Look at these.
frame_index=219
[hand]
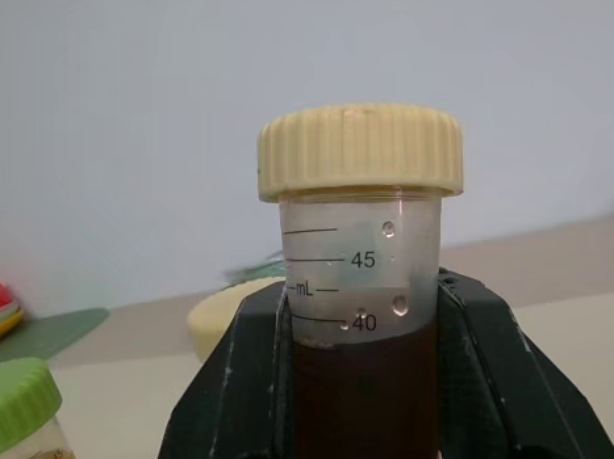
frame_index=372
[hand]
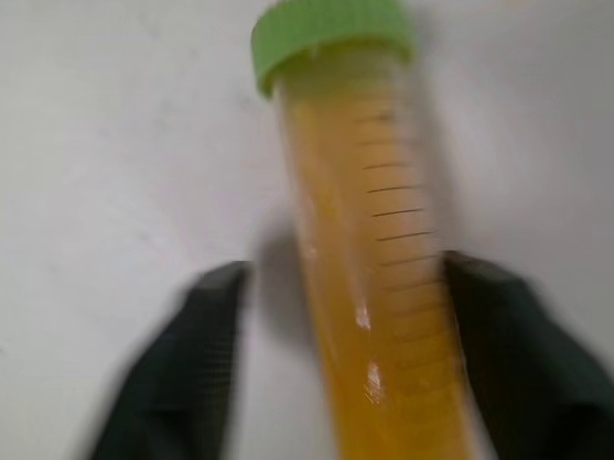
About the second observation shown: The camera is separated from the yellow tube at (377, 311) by 86 mm.
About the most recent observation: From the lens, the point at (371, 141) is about 90 mm away.
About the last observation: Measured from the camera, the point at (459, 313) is 90 mm away.
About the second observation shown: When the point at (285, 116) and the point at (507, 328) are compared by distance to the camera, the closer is the point at (507, 328).
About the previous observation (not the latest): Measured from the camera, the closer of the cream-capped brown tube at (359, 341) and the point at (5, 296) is the cream-capped brown tube at (359, 341).
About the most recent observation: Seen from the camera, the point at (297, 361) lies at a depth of 101 mm.
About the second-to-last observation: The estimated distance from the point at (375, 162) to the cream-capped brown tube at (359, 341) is 26 mm.
